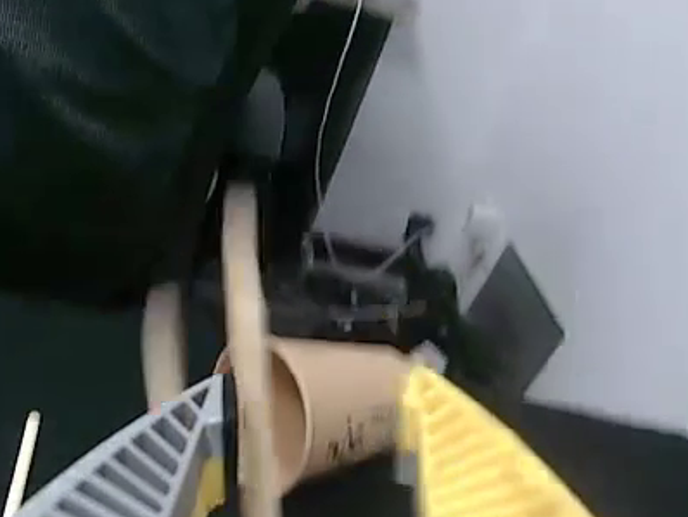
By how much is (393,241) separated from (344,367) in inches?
52.22

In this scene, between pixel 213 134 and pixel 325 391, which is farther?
pixel 213 134

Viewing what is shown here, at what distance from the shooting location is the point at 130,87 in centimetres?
65.8

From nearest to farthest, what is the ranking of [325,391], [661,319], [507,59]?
[325,391], [661,319], [507,59]

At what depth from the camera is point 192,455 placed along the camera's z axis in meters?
0.108

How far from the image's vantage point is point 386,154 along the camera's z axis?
163.0 cm

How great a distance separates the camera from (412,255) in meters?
1.671

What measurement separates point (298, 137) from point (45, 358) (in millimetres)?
1148

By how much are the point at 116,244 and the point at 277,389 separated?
1.413ft

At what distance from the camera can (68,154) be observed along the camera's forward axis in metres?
0.673

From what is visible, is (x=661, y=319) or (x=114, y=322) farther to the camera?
(x=661, y=319)

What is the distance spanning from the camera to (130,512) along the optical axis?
9.4cm

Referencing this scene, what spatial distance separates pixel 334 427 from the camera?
359 millimetres

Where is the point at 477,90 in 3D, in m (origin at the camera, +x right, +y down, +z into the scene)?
(0.252, -0.317, 1.509)

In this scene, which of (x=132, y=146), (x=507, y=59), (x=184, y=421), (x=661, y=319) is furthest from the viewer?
(x=507, y=59)

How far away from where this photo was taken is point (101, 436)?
36.6cm

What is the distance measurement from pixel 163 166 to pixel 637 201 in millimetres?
687

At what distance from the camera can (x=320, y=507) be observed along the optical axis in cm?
37.9

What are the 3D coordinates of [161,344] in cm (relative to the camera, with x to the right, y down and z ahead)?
(-10.1, 4.8, 43.0)

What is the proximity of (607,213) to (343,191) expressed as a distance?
2.166 feet

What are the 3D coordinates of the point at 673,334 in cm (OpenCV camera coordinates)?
(40.6, 9.4, 101.4)

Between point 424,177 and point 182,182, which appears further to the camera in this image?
point 424,177

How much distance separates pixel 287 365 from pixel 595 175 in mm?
938
